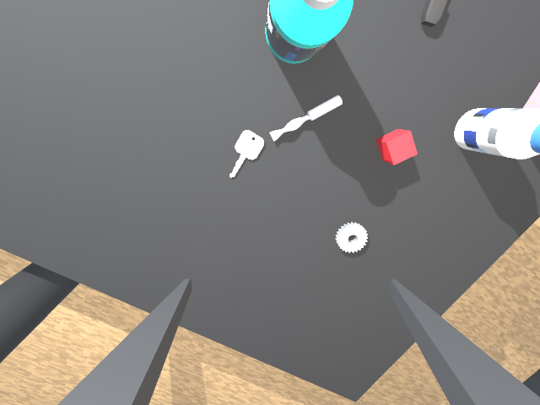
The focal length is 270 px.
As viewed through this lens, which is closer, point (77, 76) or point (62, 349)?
point (77, 76)

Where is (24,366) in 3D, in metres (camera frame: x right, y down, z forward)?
(-1.395, 0.931, 1.536)

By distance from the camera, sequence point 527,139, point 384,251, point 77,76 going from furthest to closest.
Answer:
1. point 384,251
2. point 77,76
3. point 527,139

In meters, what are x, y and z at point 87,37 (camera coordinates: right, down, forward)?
(-0.180, -0.162, 0.267)

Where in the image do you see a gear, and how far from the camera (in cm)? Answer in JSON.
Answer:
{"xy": [353, 242], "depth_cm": 35.1}

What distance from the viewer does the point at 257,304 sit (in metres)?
0.383

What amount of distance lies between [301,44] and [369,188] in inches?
7.66

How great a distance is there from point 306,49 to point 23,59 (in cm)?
28.1

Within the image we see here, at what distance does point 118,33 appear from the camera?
0.876ft

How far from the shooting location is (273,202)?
0.335 metres

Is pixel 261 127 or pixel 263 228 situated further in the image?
pixel 263 228

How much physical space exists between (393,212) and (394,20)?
0.214 m

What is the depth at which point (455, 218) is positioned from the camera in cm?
35.7

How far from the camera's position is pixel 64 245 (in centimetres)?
33.6

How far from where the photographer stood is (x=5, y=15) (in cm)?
25.7

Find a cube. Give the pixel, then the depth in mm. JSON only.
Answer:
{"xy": [396, 146], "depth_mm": 293}

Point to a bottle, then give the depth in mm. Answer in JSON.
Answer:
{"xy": [304, 26], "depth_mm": 188}

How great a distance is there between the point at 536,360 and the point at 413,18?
2503 millimetres

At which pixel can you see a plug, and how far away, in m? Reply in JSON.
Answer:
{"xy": [433, 12], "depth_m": 0.267}

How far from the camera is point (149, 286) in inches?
14.30

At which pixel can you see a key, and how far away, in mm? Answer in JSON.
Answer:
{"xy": [247, 148], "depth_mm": 308}

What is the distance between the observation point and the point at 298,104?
0.980ft
